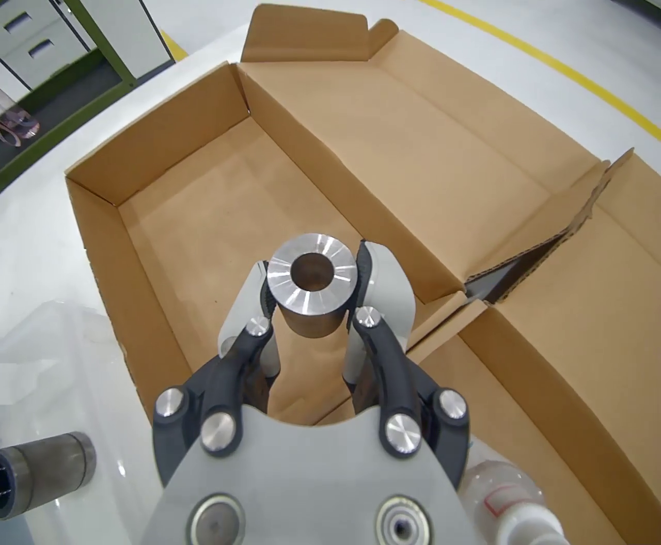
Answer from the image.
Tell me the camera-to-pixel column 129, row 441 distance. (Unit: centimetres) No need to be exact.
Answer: 21
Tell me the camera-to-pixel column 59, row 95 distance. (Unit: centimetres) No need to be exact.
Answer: 74
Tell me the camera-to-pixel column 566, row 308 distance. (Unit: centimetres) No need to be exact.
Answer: 15
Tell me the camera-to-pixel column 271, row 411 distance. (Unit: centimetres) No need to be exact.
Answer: 20
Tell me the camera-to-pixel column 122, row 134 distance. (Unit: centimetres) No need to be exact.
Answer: 24
